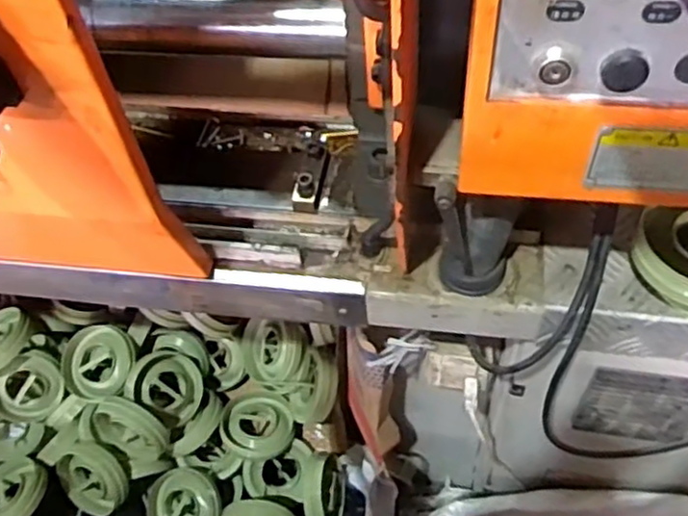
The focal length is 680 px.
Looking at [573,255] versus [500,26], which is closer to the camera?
[500,26]

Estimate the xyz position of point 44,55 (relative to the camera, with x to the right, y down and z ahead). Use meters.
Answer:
(-0.205, -0.139, 0.465)

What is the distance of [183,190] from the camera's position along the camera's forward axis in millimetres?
768

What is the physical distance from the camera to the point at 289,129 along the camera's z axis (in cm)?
87.6

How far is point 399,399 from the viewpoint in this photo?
1.035 meters

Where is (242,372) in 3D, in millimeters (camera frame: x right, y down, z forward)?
(-188, 210, 1250)

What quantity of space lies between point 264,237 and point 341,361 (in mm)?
446

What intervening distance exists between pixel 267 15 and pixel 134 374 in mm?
676

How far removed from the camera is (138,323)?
3.866ft

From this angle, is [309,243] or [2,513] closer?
[309,243]

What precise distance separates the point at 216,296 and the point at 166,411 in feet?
1.599

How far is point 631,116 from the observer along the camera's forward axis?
0.476m

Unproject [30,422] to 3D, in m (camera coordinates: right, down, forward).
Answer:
(-0.549, 0.287, 1.184)

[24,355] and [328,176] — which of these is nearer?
[328,176]

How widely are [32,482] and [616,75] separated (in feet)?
3.424

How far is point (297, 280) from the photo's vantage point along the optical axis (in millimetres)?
730

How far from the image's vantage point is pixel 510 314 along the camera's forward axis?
27.49 inches

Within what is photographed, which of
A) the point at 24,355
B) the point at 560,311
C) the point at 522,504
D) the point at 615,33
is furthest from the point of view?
the point at 24,355

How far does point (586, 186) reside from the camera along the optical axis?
530 mm

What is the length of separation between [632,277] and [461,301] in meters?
0.171

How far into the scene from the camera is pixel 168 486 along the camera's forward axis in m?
1.159

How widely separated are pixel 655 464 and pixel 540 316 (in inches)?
16.55

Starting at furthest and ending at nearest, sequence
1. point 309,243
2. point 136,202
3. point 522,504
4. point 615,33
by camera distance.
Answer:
point 522,504 > point 309,243 > point 136,202 > point 615,33
